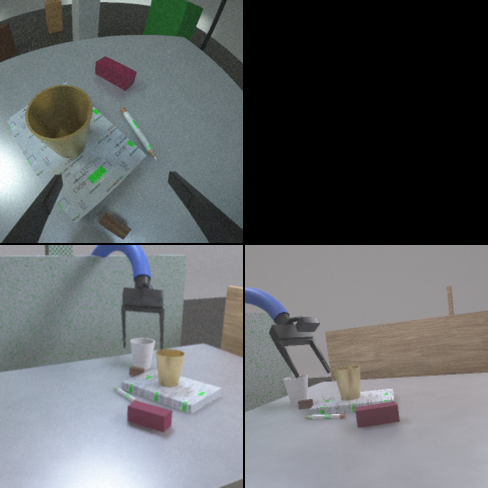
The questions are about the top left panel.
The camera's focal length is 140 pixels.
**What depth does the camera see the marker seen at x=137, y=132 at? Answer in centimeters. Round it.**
25 centimeters.

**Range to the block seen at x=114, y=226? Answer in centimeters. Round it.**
The depth is 15 centimeters.

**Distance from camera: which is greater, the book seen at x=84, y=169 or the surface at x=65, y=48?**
The surface at x=65, y=48.

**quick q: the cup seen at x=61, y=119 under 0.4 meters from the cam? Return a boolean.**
True

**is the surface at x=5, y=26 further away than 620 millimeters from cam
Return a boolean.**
True

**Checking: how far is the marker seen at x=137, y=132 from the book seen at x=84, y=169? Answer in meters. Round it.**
Roughly 0.11 meters.

